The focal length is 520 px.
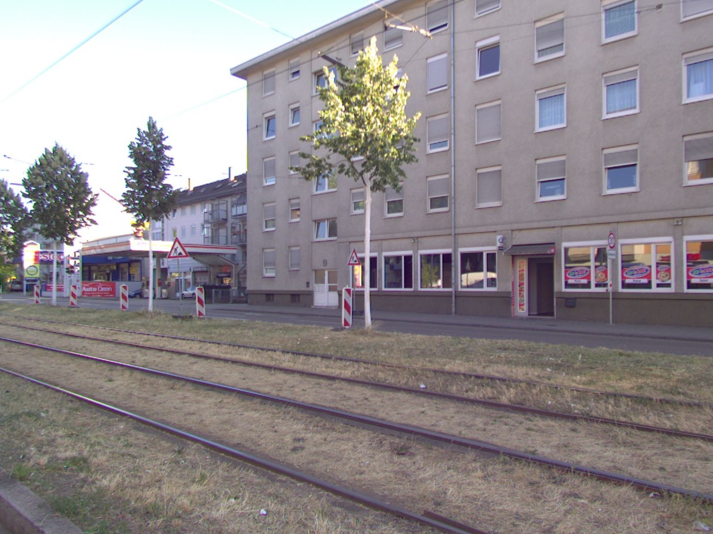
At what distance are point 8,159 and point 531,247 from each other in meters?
19.4

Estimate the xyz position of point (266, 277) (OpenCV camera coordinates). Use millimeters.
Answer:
(-5420, 629, 31186)

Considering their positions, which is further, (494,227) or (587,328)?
(494,227)

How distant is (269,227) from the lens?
31.3m

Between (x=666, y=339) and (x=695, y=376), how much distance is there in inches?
337

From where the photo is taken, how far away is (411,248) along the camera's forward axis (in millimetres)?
24336

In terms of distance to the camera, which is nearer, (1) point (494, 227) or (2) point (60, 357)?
(2) point (60, 357)

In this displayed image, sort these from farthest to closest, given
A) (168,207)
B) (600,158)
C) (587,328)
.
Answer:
1. (168,207)
2. (600,158)
3. (587,328)

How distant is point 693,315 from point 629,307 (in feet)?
6.26

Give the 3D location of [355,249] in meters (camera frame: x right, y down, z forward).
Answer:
(-0.03, -0.88, 26.51)

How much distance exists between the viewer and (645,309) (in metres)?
17.9

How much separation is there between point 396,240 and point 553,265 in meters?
7.52

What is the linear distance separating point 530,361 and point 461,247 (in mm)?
14217

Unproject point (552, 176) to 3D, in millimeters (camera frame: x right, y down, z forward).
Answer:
(7645, -3421, 20106)

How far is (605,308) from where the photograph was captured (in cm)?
1876

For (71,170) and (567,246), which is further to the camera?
(71,170)

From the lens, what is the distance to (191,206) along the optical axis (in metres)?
65.7

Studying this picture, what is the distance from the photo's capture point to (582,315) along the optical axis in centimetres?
1922

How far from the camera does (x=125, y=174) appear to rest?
19.7 m

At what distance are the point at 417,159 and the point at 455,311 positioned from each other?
467 inches

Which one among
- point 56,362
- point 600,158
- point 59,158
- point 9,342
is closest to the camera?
point 56,362

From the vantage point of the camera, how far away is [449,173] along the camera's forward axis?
907 inches

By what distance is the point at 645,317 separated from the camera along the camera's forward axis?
17919 mm
